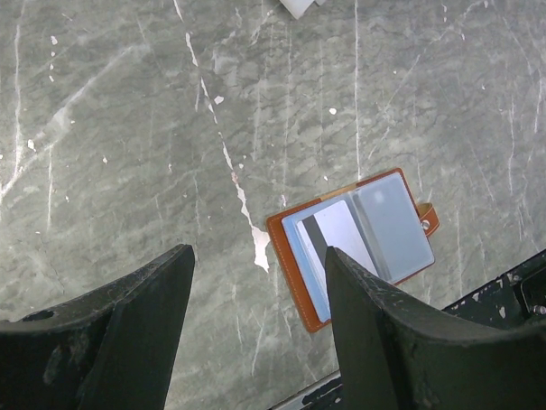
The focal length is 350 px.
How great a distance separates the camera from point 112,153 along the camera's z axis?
10.52 inches

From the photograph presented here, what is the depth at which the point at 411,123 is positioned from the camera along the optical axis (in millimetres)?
380

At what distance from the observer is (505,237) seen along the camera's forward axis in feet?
1.326

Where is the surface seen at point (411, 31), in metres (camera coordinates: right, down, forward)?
(0.157, -0.198, 0.403)

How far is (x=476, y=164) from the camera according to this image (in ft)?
1.329

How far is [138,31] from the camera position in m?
0.290

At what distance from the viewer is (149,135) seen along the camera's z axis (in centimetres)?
27.9

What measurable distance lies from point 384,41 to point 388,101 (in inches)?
2.74

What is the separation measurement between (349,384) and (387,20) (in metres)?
0.399

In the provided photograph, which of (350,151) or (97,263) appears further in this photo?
(350,151)

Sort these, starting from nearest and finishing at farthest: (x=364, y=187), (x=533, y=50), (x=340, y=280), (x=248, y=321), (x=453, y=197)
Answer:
(x=340, y=280) < (x=248, y=321) < (x=364, y=187) < (x=453, y=197) < (x=533, y=50)

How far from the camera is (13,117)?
0.811ft

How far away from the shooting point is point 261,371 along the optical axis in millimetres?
280

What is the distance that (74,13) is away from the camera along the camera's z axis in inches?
10.78

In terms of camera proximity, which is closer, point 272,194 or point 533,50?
point 272,194

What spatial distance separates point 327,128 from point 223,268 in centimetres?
16.4

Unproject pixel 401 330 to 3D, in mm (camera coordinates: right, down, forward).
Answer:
(24, 24, 65)

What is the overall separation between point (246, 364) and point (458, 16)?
465mm

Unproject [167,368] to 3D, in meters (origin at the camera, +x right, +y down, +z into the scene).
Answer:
(-0.035, 0.055, 0.117)

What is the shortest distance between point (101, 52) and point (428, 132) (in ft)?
1.069

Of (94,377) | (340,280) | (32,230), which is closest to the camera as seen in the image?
(94,377)

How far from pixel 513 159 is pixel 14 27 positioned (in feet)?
1.705
